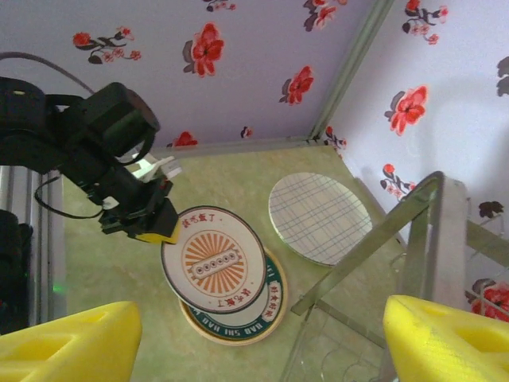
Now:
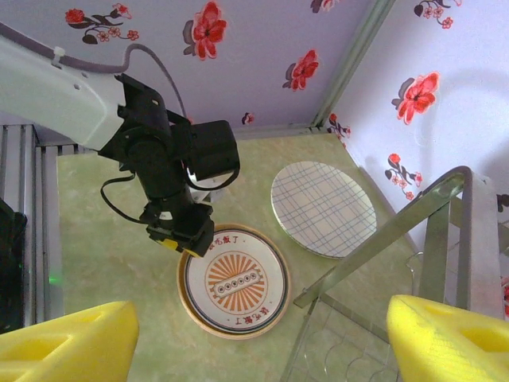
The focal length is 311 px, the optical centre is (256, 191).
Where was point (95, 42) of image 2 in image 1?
[100, 62]
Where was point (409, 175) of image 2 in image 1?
[403, 184]
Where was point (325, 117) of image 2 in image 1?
[322, 130]
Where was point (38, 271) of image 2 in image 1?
[43, 280]
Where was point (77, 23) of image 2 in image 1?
[84, 45]
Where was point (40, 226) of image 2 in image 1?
[46, 236]
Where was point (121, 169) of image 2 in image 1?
moved
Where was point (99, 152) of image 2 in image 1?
moved
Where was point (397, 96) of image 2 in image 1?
[389, 109]
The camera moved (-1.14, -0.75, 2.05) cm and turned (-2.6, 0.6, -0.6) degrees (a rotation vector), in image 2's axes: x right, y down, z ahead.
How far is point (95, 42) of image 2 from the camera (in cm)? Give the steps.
In image 1: (100, 62)
Lens distortion: small
With the camera's turn undone = (100, 62) rotated by (2.6, -0.6, 0.6) degrees = (94, 43)
Parallax in x = 94 − 95 = -1 px, too small to triangulate
Estimated depth ≈ 56.0 cm
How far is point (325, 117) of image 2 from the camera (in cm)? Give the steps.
In image 1: (322, 130)
Lens distortion: small
With the camera's turn undone = (322, 130) rotated by (2.6, -0.6, 0.6) degrees = (320, 116)
Parallax in x = 320 − 325 = -5 px, too small to triangulate
Estimated depth ≈ 91.9 cm
